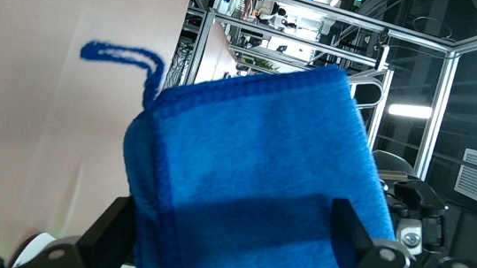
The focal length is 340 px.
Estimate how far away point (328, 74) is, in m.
0.16
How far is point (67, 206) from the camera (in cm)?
88.8
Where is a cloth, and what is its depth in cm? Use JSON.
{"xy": [261, 173], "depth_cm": 15.0}
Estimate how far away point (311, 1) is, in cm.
134.3
